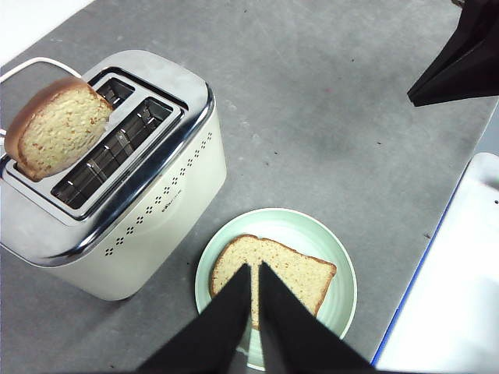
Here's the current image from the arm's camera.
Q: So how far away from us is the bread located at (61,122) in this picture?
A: Around 0.35 m
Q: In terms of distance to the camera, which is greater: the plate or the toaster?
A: The plate
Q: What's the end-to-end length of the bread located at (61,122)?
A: Around 0.10 m
